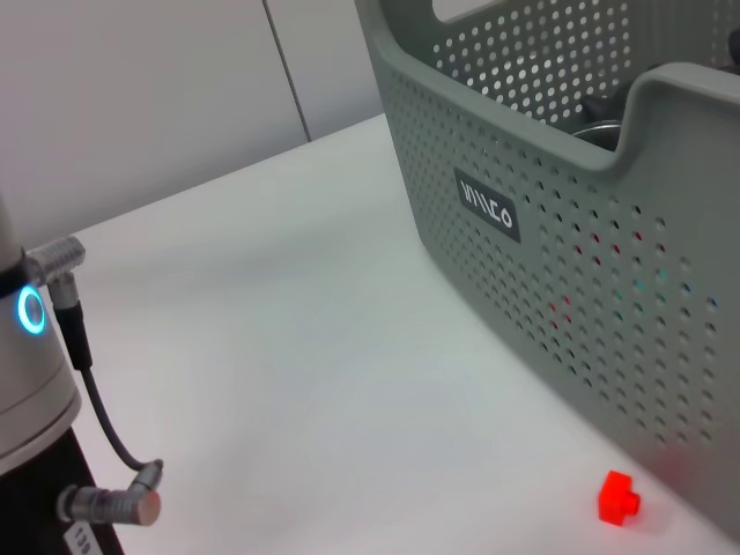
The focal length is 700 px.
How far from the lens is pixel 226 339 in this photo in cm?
46.1

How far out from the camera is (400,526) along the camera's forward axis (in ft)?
1.04

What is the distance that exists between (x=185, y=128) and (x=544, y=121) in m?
0.34

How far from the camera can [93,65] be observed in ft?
1.99

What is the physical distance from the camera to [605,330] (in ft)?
0.89

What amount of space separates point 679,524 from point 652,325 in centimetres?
9.6

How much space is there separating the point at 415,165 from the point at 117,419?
0.769 ft

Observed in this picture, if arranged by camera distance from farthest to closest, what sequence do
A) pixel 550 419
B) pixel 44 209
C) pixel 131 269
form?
pixel 44 209, pixel 131 269, pixel 550 419

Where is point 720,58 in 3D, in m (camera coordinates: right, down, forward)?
(0.233, -0.151, 0.480)

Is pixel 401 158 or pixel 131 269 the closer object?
pixel 401 158

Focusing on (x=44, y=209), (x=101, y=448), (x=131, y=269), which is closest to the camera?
(x=101, y=448)

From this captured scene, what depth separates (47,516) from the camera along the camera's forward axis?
0.23 m

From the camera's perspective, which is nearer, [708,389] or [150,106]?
[708,389]

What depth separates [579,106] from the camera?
516 mm

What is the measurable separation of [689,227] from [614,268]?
46 mm

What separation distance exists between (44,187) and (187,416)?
0.35 meters

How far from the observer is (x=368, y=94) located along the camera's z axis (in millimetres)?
704

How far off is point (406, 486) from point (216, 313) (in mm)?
213

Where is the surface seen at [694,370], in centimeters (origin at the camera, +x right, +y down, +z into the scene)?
(10.6, 3.0, 23.5)

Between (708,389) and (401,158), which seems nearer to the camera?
(708,389)

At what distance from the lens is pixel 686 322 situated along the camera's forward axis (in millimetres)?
227

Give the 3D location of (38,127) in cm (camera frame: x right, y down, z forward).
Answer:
(-29.6, -13.4, 61.8)

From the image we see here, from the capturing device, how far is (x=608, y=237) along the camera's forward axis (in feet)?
0.79
